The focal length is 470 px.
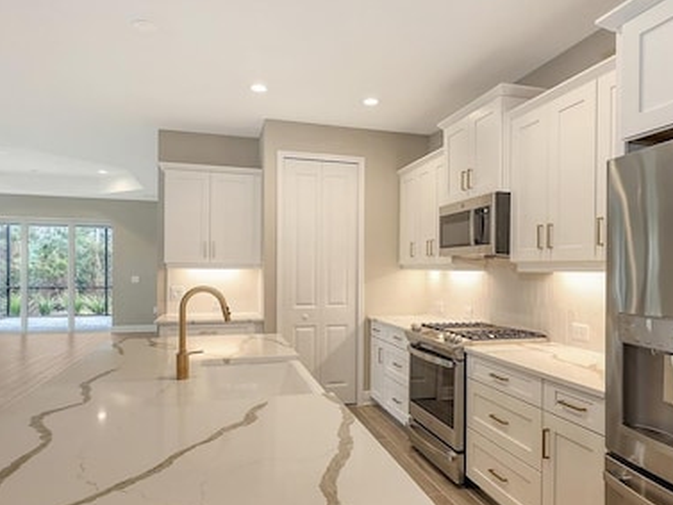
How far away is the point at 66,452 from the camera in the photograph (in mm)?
1081

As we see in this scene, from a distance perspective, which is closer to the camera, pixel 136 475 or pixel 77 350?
pixel 136 475

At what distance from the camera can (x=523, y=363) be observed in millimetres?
2306

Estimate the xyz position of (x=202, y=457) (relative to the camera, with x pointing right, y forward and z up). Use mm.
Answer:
(-297, 1045, -459)

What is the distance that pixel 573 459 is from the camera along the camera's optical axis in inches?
76.9

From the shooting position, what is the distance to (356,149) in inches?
187

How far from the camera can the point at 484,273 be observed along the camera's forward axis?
380cm

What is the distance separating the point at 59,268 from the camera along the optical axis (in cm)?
922

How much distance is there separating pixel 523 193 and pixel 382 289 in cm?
216

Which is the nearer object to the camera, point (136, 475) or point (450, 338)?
point (136, 475)

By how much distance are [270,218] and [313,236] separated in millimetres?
440

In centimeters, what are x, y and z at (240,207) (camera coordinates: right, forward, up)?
(-94, 472, 43)

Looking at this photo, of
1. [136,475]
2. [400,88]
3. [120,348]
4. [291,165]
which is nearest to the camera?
[136,475]

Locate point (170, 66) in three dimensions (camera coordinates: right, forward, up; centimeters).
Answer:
(-116, 344, 130)

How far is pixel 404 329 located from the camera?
3713mm

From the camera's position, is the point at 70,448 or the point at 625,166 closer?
the point at 70,448

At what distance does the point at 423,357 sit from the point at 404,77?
2.04 m

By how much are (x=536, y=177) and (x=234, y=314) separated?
3.13m

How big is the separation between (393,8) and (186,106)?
7.39 feet

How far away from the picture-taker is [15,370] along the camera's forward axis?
6181 mm

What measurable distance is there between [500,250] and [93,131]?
4.43m

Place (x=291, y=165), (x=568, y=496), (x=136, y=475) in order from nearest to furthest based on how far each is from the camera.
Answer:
(x=136, y=475), (x=568, y=496), (x=291, y=165)

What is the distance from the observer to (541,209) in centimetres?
264
